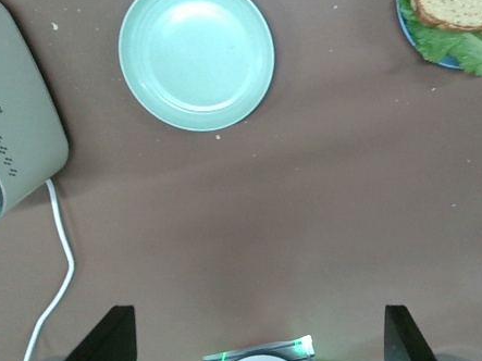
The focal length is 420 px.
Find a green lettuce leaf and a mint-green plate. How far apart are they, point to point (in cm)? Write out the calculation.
Green lettuce leaf: at (474, 51), depth ≈ 52.6 cm
Mint-green plate: at (196, 54), depth ≈ 55.9 cm
Gap in the image plane ≈ 35.6 cm
Depth gap = 55.9 − 52.6 = 3.3 cm
Total distance = √(gap in the image plane² + depth gap²) = √(35.6² + 3.3²) = 35.8 cm
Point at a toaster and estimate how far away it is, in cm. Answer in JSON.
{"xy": [0, 136], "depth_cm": 44.7}
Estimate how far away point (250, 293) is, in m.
0.702
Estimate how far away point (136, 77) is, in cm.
55.6
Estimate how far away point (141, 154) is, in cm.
61.0
